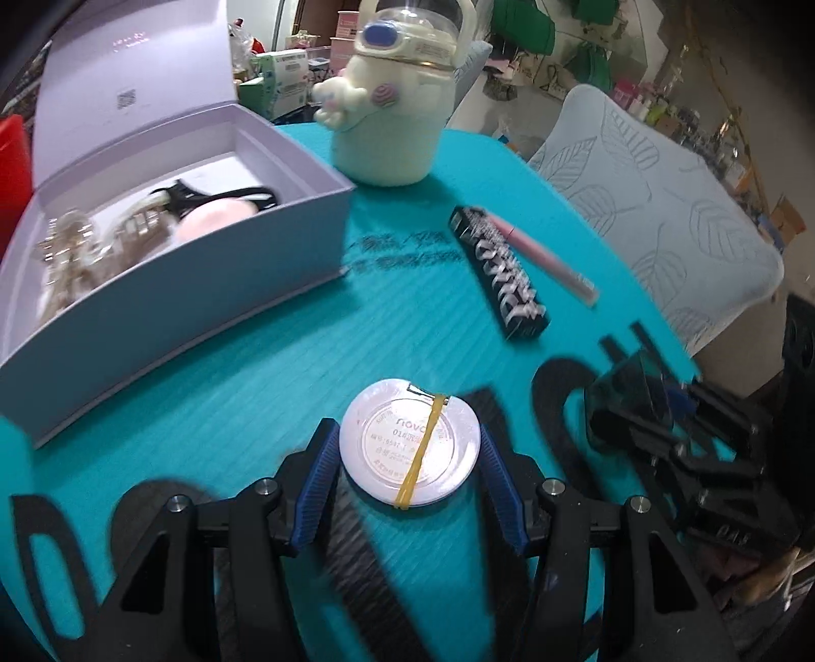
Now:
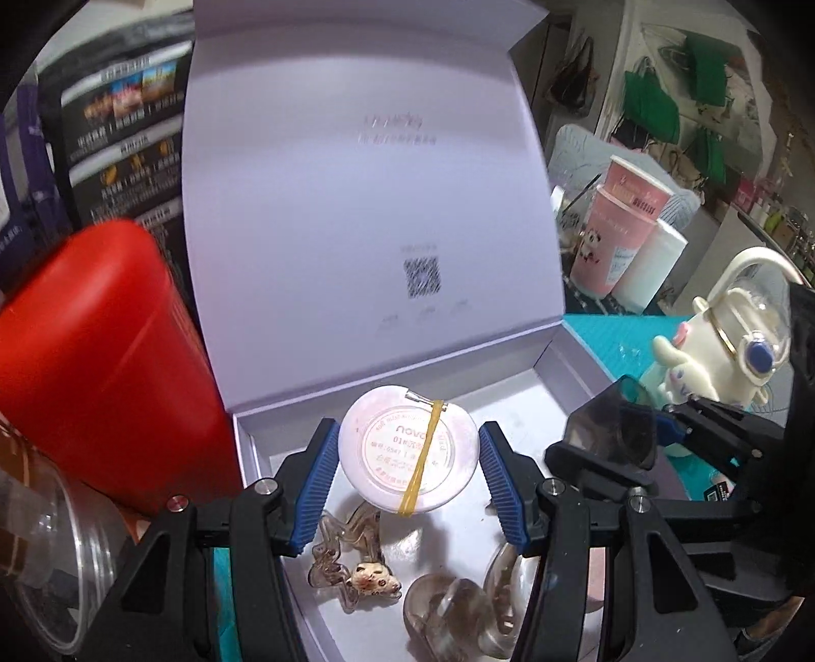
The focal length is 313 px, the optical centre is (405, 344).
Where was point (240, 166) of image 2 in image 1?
out of view
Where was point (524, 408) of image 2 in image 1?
[213, 168]
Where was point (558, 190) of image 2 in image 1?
[299, 49]
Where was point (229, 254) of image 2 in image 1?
out of view
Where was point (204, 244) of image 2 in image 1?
out of view
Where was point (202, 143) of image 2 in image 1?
out of view
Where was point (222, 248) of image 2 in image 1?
out of view
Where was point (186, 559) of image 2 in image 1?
on the gripper
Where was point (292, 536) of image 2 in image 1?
on the gripper
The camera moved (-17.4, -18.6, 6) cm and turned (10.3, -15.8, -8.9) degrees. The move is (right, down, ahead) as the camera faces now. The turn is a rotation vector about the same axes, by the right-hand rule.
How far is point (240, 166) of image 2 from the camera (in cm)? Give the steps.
Same point in image 1: out of view, so can't triangulate
Depth ≈ 11.2 cm
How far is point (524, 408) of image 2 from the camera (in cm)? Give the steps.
Same point in image 1: (213, 168)
Lens distortion: too large to triangulate
Depth ≈ 21.8 cm
